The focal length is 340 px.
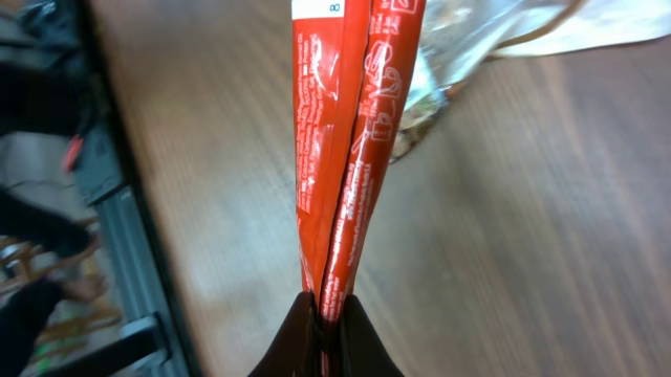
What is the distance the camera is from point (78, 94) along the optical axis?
0.345 meters

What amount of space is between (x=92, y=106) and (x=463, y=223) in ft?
1.258

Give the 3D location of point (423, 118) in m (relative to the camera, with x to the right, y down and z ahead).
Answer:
(0.064, -0.048, 0.240)

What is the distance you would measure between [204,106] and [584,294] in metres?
0.334

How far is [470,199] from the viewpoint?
230 mm

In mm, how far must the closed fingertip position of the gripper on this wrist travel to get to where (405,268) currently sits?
164

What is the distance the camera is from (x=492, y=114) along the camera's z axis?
22.4 centimetres

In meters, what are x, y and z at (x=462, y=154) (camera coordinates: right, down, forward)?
(0.089, -0.022, 0.232)

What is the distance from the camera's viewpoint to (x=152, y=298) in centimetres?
34.1

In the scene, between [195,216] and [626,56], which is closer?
[626,56]

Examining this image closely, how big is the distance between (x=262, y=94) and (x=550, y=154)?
0.225 metres

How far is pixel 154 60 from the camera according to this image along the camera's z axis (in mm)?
356

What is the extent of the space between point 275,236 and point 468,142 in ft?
0.563

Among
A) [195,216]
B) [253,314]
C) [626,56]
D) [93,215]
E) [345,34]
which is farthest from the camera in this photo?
[93,215]

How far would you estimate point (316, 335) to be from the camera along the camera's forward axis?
8.3cm

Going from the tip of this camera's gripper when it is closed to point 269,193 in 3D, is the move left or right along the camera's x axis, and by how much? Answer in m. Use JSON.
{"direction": "left", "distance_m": 0.054}

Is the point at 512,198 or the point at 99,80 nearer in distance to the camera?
the point at 512,198

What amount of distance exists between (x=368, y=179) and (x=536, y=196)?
0.185 meters

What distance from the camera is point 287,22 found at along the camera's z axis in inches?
11.37

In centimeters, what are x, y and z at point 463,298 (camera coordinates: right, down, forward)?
(9.0, 7.7, 23.2)

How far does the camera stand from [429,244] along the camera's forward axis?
24.1 cm

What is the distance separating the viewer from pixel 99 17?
39.3cm

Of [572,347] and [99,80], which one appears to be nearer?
[572,347]

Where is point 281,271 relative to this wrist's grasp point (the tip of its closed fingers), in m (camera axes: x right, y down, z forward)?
(-0.044, 0.038, 0.198)

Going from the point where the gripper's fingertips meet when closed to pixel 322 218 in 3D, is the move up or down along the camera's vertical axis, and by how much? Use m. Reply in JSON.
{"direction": "up", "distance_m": 0.028}

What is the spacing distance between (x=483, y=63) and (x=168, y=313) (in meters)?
0.352

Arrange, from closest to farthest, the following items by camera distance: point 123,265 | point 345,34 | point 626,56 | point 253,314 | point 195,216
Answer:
point 345,34, point 626,56, point 253,314, point 195,216, point 123,265
